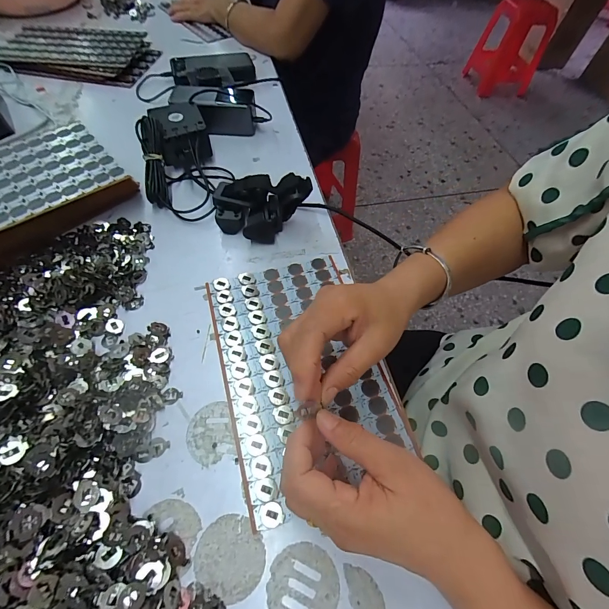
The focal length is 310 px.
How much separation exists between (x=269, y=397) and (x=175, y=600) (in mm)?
157

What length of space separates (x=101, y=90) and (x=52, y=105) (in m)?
0.089

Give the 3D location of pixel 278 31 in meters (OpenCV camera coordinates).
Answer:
(-0.055, -0.573, 0.662)

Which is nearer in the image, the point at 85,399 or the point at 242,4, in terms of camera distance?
the point at 85,399

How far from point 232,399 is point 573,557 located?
0.259m

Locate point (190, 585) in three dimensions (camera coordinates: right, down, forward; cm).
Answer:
(-8.5, 21.0, 23.5)

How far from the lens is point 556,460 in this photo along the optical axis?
18.7cm

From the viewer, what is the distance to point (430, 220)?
149.9cm

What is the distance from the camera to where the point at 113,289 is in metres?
0.356

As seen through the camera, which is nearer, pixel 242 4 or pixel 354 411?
pixel 354 411

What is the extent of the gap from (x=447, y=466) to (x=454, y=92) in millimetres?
2565

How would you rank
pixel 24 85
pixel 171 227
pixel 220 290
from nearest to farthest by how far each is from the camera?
pixel 220 290
pixel 171 227
pixel 24 85

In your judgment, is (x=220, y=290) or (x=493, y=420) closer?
(x=493, y=420)

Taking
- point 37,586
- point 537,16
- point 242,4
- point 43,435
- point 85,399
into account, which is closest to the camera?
point 37,586

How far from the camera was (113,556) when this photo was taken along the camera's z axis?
0.746ft

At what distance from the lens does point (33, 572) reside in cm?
20.8

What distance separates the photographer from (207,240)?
16.37 inches

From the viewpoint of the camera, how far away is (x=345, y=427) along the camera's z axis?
21.9cm

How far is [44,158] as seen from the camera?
1.294 feet

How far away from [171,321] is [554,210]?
0.388 m

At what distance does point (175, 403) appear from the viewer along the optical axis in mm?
304

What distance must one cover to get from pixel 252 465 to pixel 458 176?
1.842 meters

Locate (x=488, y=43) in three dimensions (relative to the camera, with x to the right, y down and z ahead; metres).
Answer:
(1.141, -1.619, 1.957)
